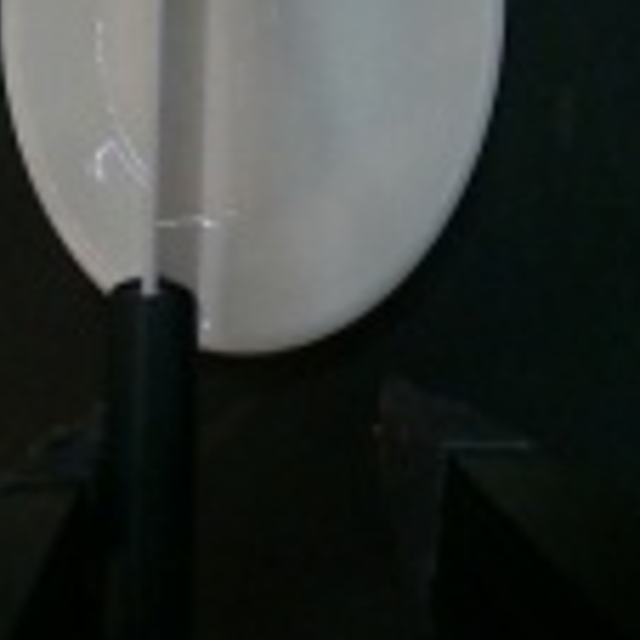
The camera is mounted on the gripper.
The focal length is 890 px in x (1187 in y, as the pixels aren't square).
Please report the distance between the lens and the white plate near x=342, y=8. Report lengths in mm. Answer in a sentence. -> The estimated depth of the white plate near x=342, y=8 from the camera is 181 mm.
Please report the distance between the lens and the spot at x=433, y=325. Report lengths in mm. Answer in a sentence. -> The estimated depth of the spot at x=433, y=325 from the camera is 195 mm.
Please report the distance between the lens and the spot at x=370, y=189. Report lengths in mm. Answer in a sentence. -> The estimated depth of the spot at x=370, y=189 from the camera is 181 mm.
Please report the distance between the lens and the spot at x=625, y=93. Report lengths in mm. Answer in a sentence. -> The estimated depth of the spot at x=625, y=93 from the camera is 188 mm.
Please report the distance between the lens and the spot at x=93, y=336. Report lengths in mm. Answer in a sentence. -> The estimated depth of the spot at x=93, y=336 from the camera is 199 mm.
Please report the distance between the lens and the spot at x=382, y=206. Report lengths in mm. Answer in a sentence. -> The estimated depth of the spot at x=382, y=206 from the camera is 181 mm.
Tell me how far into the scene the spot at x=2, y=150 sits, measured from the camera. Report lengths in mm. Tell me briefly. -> The depth of the spot at x=2, y=150 is 197 mm.
